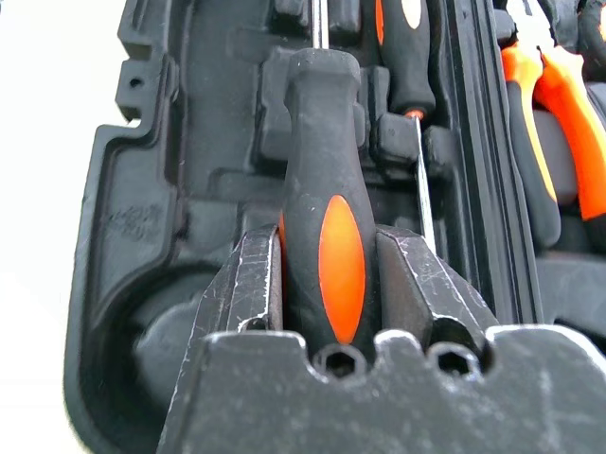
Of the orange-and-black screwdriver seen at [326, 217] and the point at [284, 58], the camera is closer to the orange-and-black screwdriver seen at [326, 217].
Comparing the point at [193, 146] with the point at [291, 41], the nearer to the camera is the point at [193, 146].
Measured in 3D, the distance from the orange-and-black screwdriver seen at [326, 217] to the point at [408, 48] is 11.6 centimetres.
